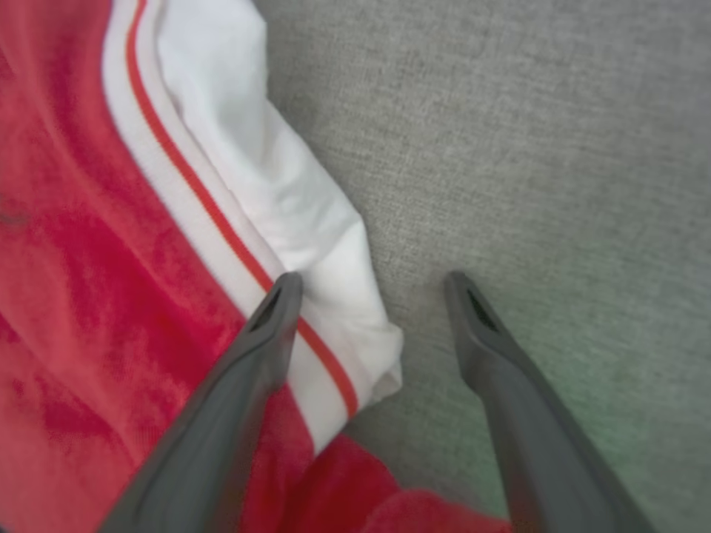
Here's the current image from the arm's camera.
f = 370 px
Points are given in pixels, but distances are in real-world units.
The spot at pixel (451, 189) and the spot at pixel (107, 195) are 3.9 in apart.
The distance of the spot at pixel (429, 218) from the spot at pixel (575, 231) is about 1.4 in.
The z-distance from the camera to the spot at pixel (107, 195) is 4.2 in.
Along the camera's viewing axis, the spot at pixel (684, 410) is 3.2 in out.
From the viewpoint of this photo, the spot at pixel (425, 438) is 3.8 in away.
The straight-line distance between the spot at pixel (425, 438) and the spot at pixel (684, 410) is 2.5 in.
